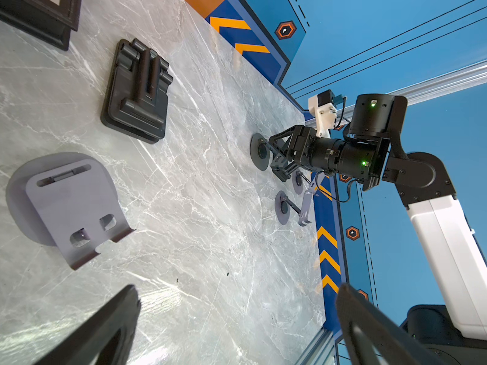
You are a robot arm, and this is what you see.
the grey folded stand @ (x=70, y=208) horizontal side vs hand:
left
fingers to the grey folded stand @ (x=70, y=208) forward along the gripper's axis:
9 cm
